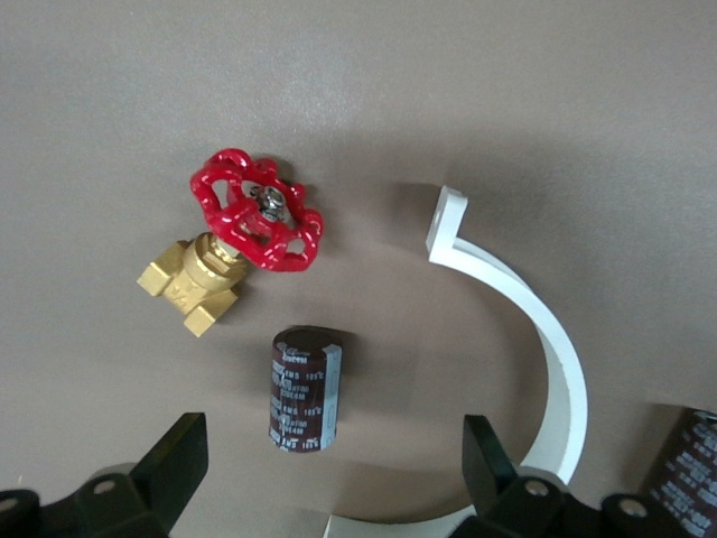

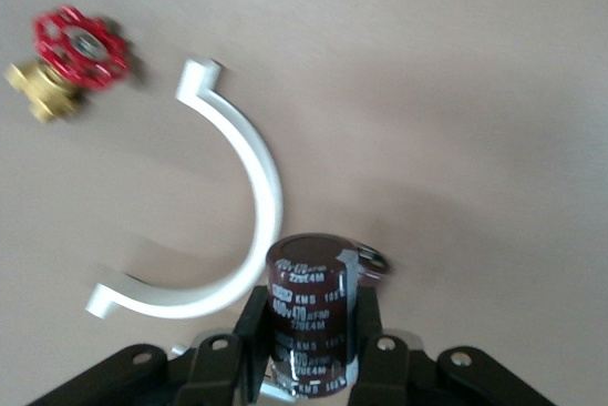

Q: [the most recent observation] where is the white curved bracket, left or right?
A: Left
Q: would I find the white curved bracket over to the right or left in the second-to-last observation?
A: Right
